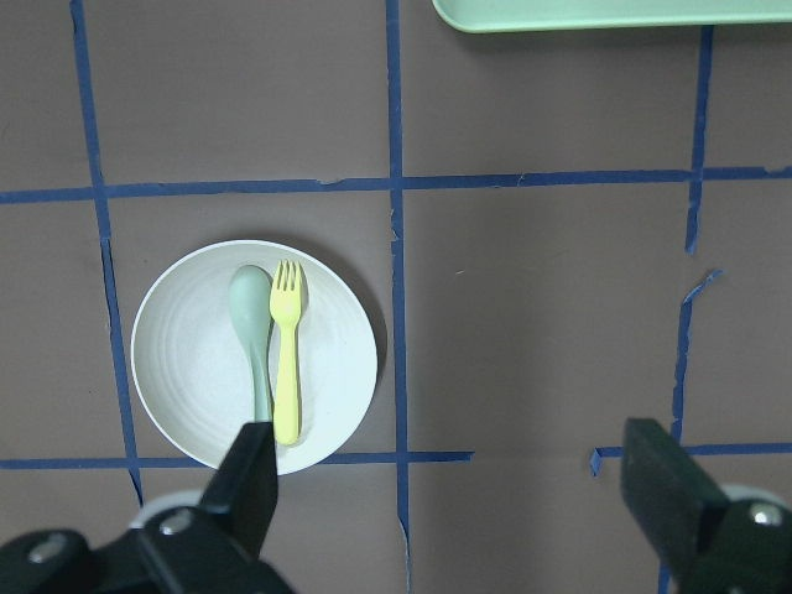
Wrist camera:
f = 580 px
Which direction and how far sideways to align the fingertips with the plate at (187,373)?
left: 0.204m
How far must you still advance to be level with the plate at (187,373)?
roughly 0.314m
